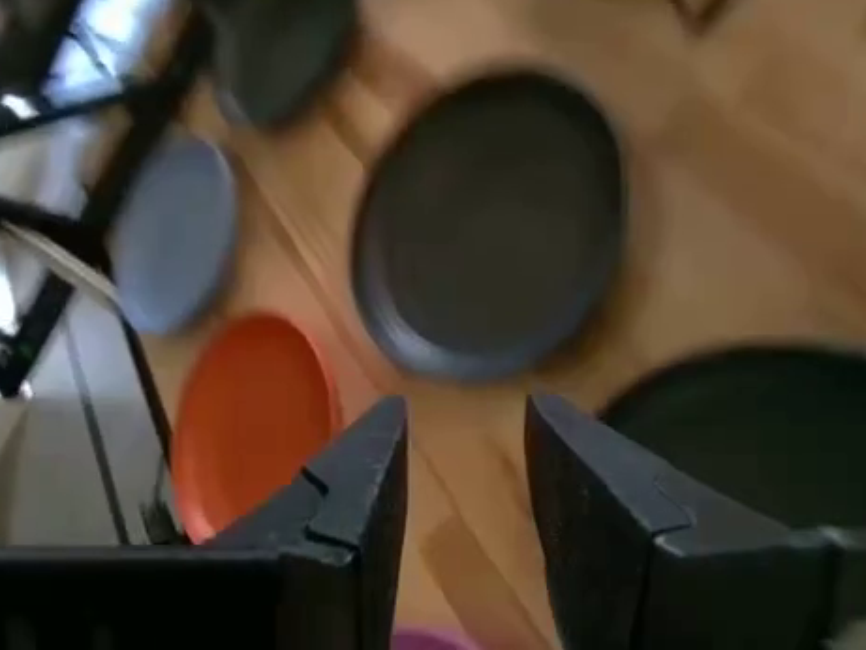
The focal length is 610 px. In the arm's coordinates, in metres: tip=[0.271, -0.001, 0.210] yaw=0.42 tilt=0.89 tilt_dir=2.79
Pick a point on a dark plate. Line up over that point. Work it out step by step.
Dark plate: at (485, 256)
Where the gripper would land: (753, 434)
Error right in the image ≈ -0.140 m
Error up in the image ≈ 0.111 m
Image right, in the arm's axes = (cos(yaw), sin(yaw)) = (cos(0.42), sin(0.42)) = (0.913, 0.408)
Image up, in the arm's axes = (-sin(yaw), cos(yaw)) = (-0.408, 0.913)
Move = error right × image right + error up × image up = -0.140 × (0.913, 0.408) + 0.111 × (-0.408, 0.913) = (-0.173, 0.044) m
New position = tip + move = (0.271, -0.001) + (-0.173, 0.044) = (0.098, 0.043) m
Distance to move = √((-0.173)² + 0.044²) = 0.179 m
Lined up before the move (within 0.02 m)? 0.179 ≥ 0.02, so no
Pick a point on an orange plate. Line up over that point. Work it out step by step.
Orange plate: at (260, 412)
Where the gripper would land: (753, 434)
Error right in the image ≈ -0.354 m
Error up in the image ≈ 0.021 m
Image right, in the arm's axes = (cos(yaw), sin(yaw)) = (cos(0.42), sin(0.42)) = (0.913, 0.408)
Image up, in the arm's axes = (-sin(yaw), cos(yaw)) = (-0.408, 0.913)
Move = error right × image right + error up × image up = -0.354 × (0.913, 0.408) + 0.021 × (-0.408, 0.913) = (-0.332, -0.125) m
New position = tip + move = (0.271, -0.001) + (-0.332, -0.125) = (-0.061, -0.126) m
Distance to move = √((-0.332)² + (-0.125)²) = 0.355 m
Lined up before the move (within 0.02 m)? 0.355 ≥ 0.02, so no
